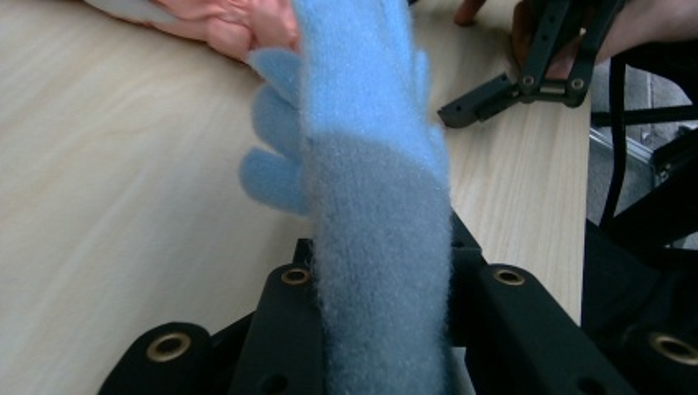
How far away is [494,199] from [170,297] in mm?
172

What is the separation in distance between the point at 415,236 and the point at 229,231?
110 mm

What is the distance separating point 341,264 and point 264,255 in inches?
3.85

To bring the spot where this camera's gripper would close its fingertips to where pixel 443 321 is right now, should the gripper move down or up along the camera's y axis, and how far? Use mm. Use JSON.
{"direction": "down", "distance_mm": 19}

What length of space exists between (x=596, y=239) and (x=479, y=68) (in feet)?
0.628

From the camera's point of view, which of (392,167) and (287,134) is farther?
(287,134)

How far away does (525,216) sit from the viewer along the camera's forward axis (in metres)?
0.206

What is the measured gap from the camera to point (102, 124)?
0.165m

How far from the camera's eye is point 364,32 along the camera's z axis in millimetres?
79

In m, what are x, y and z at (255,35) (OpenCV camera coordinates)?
(-0.044, -0.078, 0.171)

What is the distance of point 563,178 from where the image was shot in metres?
0.227

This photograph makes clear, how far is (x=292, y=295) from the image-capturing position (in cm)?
7.2

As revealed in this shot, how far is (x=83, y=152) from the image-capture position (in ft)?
0.516

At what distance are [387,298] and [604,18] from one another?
0.631 feet

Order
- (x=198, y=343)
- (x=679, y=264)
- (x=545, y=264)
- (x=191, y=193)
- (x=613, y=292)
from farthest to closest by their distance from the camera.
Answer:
(x=679, y=264)
(x=613, y=292)
(x=545, y=264)
(x=191, y=193)
(x=198, y=343)

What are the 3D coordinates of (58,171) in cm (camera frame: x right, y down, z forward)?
(-12.4, -1.1, 15.1)

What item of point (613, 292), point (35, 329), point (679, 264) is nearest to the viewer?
point (35, 329)

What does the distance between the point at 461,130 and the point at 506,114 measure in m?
0.041

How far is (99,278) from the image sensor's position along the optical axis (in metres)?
0.138

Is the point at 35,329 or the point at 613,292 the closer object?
the point at 35,329

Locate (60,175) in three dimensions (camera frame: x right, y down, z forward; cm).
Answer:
(-12.3, -0.9, 15.1)

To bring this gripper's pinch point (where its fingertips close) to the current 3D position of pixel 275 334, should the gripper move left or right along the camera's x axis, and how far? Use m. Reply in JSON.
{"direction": "left", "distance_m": 0.023}

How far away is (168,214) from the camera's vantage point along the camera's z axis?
15.5 cm

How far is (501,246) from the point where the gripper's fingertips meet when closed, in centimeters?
11.0

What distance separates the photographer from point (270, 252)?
160 millimetres

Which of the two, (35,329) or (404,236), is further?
(35,329)

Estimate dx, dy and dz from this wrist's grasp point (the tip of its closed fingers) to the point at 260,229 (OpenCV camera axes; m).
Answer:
(-0.050, 0.008, 0.050)
